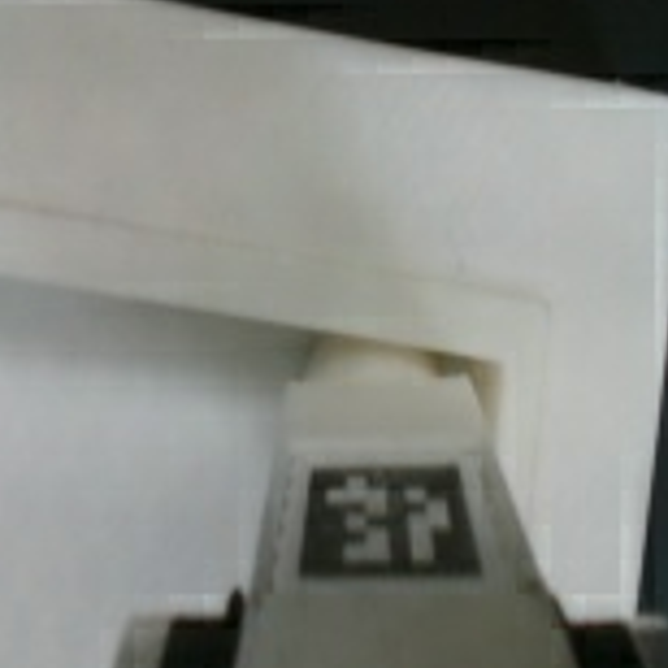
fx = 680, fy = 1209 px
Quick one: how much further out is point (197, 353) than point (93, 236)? 0.030 meters.
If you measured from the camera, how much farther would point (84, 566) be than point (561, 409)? 0.031 meters.
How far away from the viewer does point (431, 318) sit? 0.116 meters.
